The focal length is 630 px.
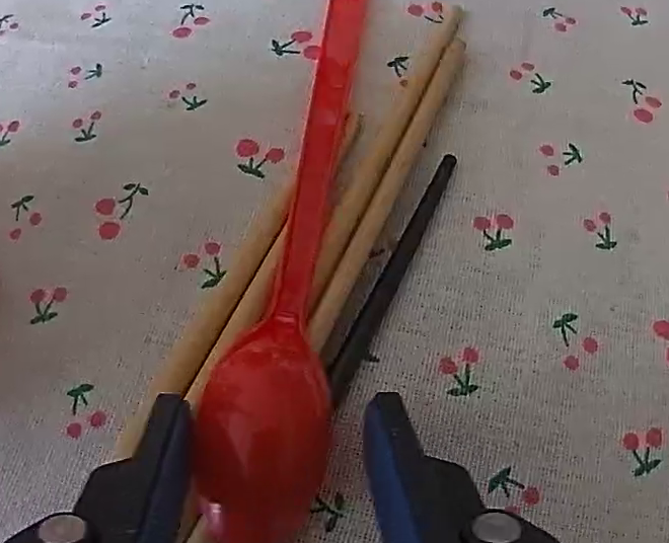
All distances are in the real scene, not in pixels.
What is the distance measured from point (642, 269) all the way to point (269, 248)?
3.77 inches

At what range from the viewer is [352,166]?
0.163m

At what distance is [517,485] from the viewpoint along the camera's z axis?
0.124m

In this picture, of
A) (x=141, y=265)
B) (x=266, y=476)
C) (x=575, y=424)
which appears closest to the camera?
(x=266, y=476)

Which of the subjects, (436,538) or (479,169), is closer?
(436,538)

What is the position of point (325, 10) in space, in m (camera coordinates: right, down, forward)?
(-0.002, -0.086, 0.194)

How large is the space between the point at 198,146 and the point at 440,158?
0.067 meters

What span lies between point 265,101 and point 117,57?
5.6 centimetres

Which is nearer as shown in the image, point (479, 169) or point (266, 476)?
point (266, 476)

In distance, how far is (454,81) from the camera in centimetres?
17.9

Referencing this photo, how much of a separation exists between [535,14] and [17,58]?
0.181 m

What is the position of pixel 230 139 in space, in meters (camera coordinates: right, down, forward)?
(-0.029, -0.037, 0.170)

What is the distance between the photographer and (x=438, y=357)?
139mm

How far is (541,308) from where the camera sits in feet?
0.473

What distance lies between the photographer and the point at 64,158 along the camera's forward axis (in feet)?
0.555

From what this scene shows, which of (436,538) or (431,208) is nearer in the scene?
(436,538)

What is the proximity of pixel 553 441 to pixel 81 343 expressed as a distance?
112 mm

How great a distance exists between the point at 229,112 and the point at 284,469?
0.350ft

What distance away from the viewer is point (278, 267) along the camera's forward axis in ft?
0.464

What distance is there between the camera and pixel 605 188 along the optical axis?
0.160 metres

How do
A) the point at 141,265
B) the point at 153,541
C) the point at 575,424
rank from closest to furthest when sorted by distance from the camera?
1. the point at 153,541
2. the point at 575,424
3. the point at 141,265

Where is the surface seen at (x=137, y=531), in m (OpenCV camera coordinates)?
(-0.027, 0.036, 0.078)

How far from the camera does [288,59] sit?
0.184m
